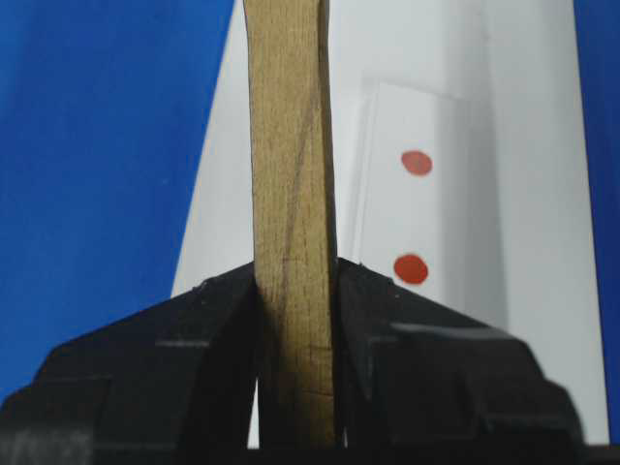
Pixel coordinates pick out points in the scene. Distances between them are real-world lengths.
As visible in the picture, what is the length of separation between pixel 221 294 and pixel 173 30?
0.977 ft

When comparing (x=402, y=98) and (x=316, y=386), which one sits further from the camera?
(x=402, y=98)

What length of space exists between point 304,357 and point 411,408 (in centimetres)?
5.4

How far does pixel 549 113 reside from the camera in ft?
1.32

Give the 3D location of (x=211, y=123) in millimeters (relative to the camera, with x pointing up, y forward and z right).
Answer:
(66, 353, -53)

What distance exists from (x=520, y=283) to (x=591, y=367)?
0.187 ft

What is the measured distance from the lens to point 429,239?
332 mm

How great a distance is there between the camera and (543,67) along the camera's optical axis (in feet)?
1.37

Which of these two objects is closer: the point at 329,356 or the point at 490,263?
the point at 329,356

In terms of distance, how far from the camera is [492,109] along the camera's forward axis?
1.301ft

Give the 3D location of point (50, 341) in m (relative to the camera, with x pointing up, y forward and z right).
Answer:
(-0.045, 0.283, -0.115)

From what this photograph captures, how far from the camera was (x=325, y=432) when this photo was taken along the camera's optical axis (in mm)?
123

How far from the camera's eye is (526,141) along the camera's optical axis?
391mm

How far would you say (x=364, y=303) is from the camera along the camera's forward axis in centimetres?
10.5

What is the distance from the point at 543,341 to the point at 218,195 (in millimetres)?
191

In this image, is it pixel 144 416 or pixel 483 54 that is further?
pixel 483 54

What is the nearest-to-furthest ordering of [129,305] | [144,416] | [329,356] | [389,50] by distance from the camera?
[144,416] < [329,356] < [129,305] < [389,50]

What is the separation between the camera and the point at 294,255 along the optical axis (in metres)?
0.13

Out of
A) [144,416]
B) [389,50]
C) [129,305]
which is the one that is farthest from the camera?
[389,50]

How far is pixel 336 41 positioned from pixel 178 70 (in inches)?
4.02

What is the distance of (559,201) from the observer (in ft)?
1.24

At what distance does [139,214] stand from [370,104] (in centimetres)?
14.8

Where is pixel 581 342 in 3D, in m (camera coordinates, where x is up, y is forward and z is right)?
(-0.055, 0.341, 0.150)
